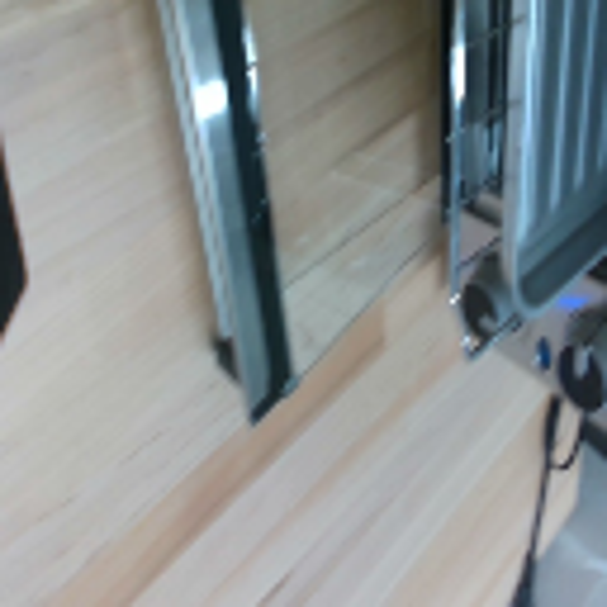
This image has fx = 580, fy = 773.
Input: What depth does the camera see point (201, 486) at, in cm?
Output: It's roughly 32.1 cm from the lens.
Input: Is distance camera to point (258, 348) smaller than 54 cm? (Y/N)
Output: Y
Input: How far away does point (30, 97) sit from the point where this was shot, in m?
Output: That's 0.222 m.
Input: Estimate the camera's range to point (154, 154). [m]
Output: 0.257 m.
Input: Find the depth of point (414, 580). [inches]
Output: 19.9 in from the camera.
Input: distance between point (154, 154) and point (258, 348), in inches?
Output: 3.2 in
